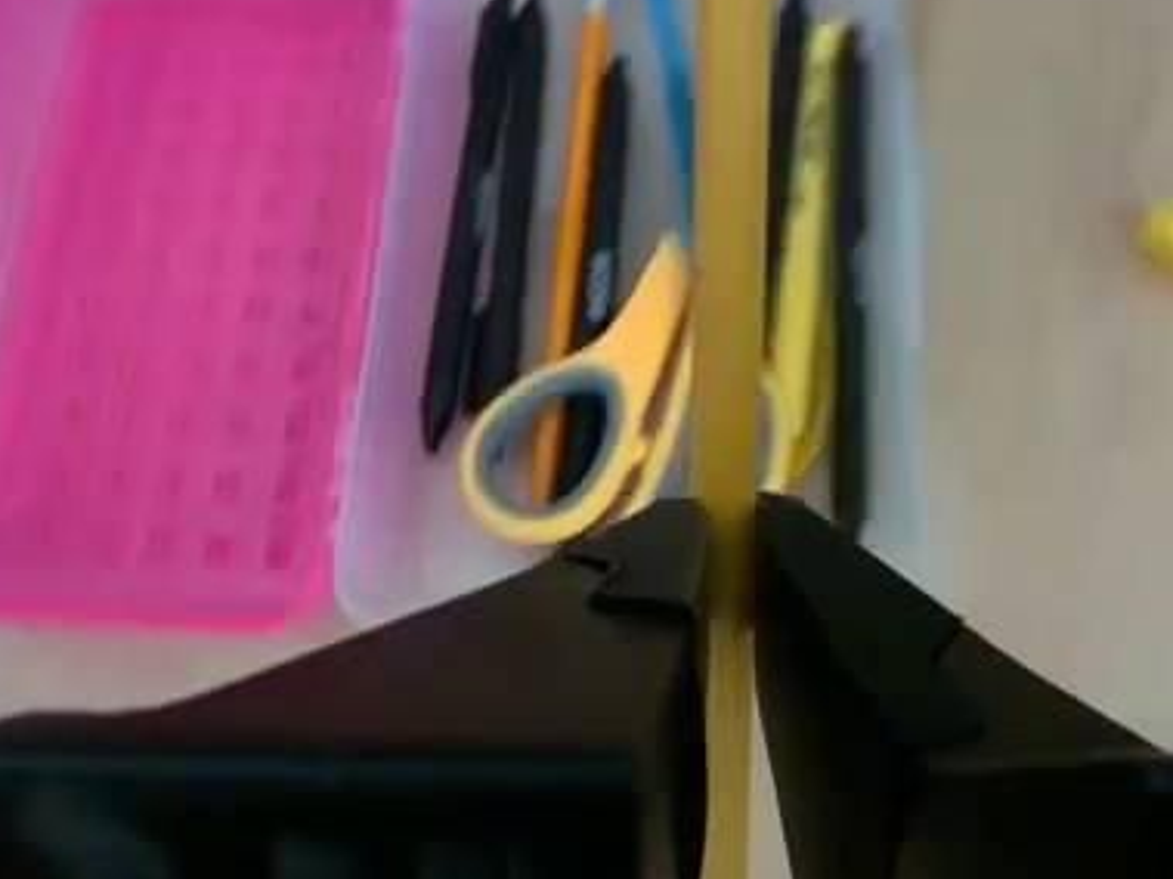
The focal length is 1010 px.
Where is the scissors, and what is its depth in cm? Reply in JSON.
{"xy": [632, 369], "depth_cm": 24.4}
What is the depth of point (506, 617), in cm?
6.9
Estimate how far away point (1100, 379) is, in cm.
25.7
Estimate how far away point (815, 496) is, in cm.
24.7
